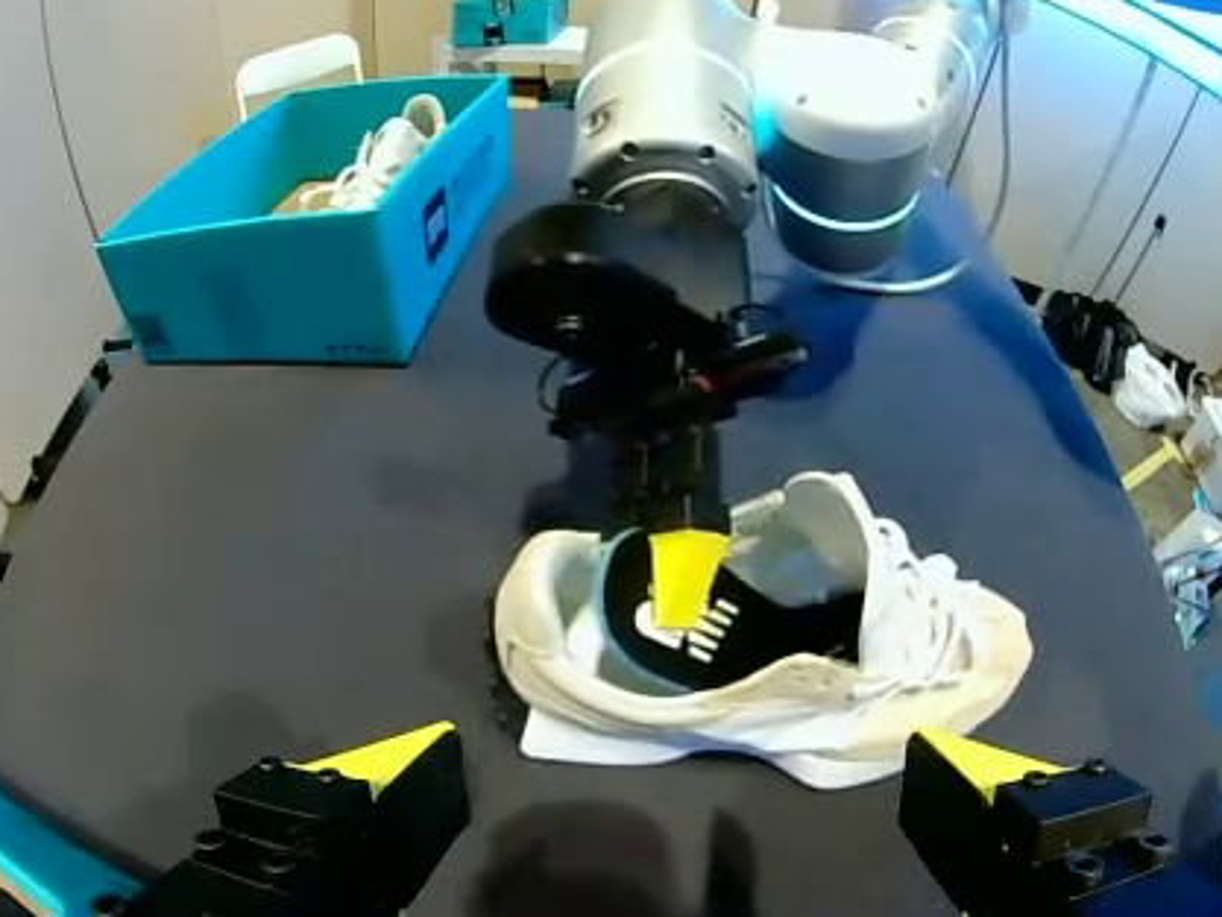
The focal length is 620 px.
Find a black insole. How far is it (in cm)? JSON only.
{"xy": [742, 634], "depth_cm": 25.0}
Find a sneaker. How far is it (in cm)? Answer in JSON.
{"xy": [795, 669], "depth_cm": 22.6}
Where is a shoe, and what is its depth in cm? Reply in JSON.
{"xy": [391, 147], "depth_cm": 45.8}
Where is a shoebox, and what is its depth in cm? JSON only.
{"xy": [221, 273], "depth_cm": 35.1}
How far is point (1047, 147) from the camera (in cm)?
170.8
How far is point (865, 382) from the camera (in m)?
0.508
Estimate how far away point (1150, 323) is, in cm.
208.2
